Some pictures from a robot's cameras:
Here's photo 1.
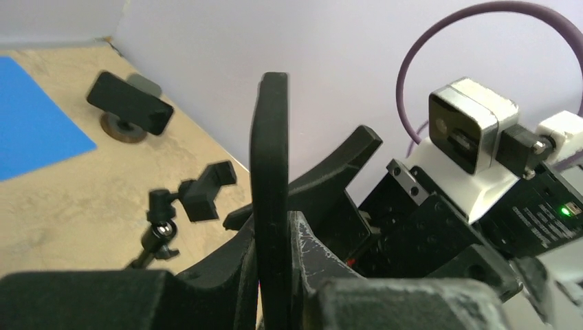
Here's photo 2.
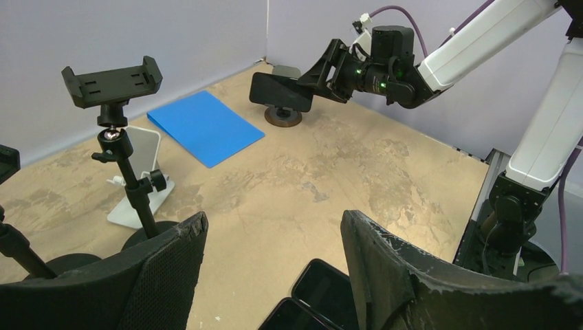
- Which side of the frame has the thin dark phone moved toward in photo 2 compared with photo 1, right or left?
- right
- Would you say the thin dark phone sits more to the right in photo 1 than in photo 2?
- no
